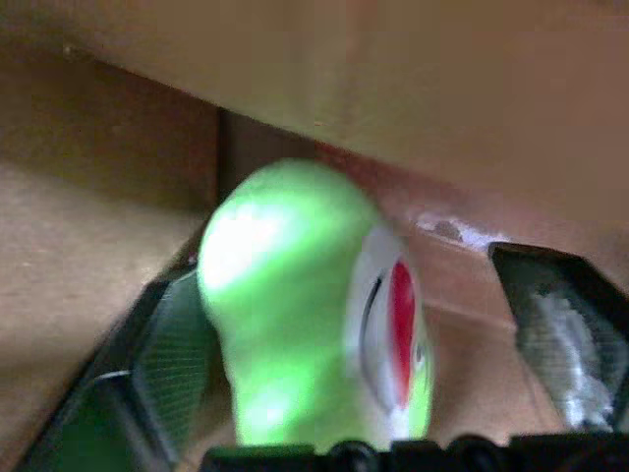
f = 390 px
Prompt: How far is the green plush toy at (304, 324) from where the picture was taken? Say it as you would aloud.
Response: seven centimetres

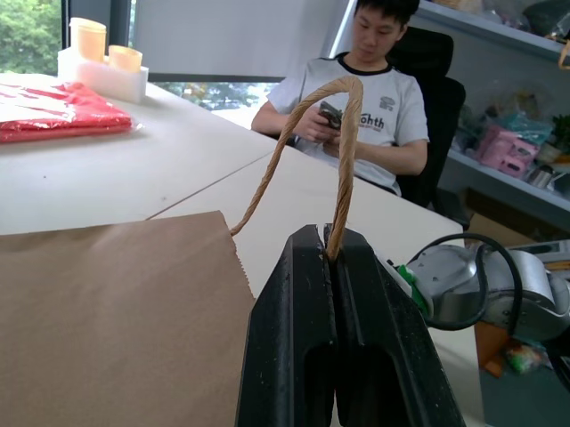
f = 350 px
Prompt: How far is the person at (389, 119) from where the picture was taken? Say it as you would aloud.
Response: one hundred eight centimetres

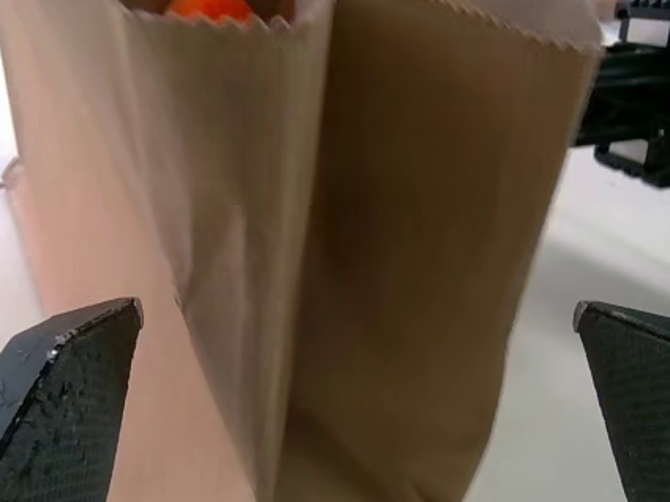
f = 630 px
Prompt: How far is the spot at (607, 338) from where the picture was taken? Say it as you would aloud.
Response: ten centimetres

